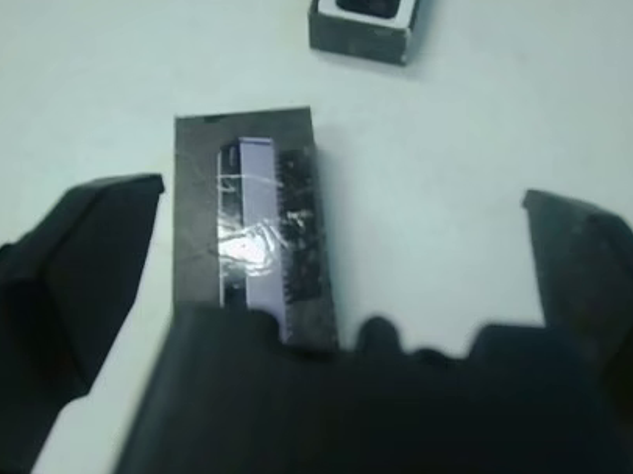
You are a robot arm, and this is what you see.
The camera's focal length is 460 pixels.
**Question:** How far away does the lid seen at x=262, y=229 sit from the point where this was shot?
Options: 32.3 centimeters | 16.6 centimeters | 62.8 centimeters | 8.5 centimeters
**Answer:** 16.6 centimeters

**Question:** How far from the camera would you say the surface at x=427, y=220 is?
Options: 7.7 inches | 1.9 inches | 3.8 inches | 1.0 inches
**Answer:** 7.7 inches

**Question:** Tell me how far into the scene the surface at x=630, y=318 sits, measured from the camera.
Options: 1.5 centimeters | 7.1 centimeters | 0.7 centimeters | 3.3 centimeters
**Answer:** 7.1 centimeters

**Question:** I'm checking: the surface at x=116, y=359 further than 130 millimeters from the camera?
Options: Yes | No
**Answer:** Yes

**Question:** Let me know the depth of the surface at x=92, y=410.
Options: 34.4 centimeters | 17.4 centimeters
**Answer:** 17.4 centimeters

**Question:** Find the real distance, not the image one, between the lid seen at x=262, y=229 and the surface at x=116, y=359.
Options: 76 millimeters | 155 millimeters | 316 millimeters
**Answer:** 76 millimeters

